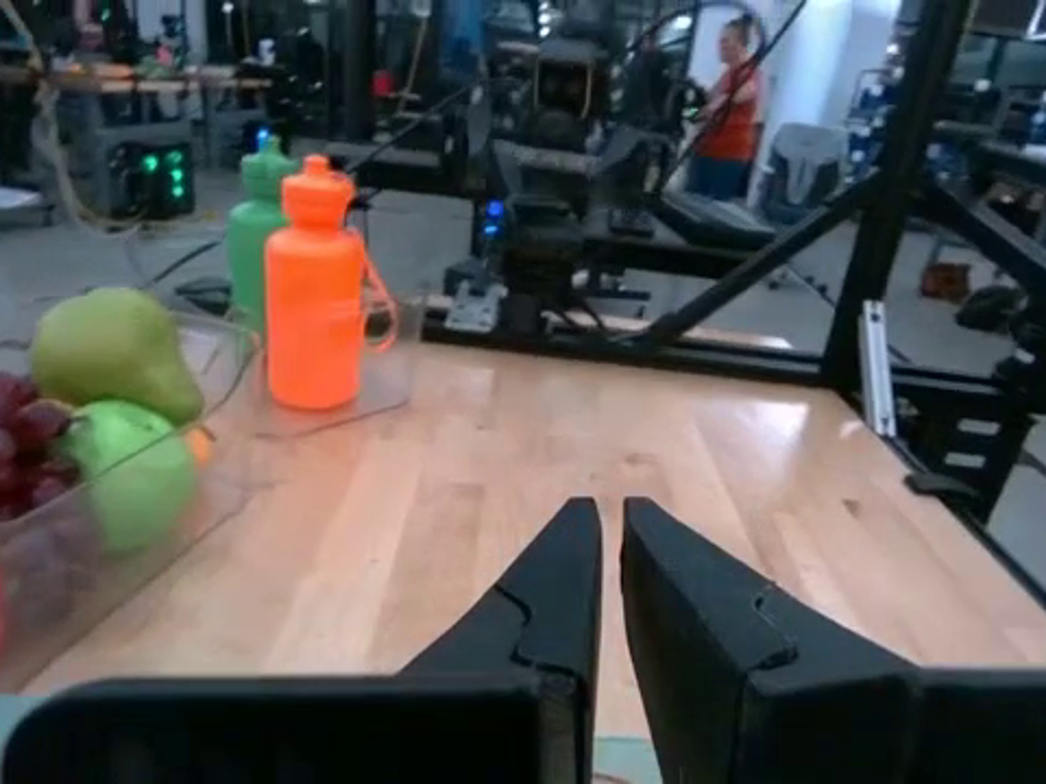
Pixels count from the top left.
(1) To grasp the orange bottle, what opening width is needed? No need to be exact.
Solution: Approximately 71 millimetres
(2) distance from camera to the orange bottle? No need to be exact.
Solution: Approximately 534 millimetres
(3) Along its longest axis, how long is the orange bottle? No need to be exact.
Solution: Approximately 199 millimetres
